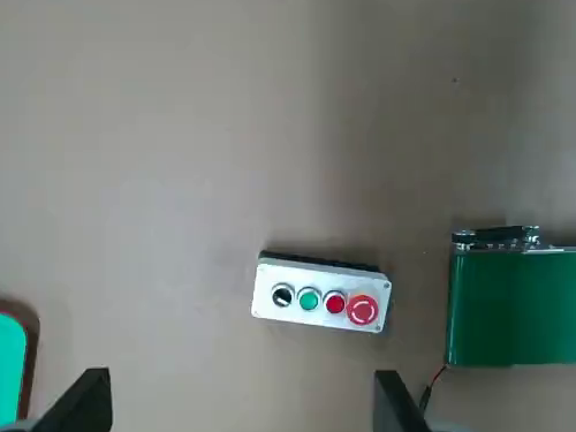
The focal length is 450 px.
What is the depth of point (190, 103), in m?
0.581
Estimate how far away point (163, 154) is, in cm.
59.4
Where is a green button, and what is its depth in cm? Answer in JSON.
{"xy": [309, 300], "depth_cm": 55.4}
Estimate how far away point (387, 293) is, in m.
0.561
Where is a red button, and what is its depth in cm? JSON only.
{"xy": [363, 311], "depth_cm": 54.4}
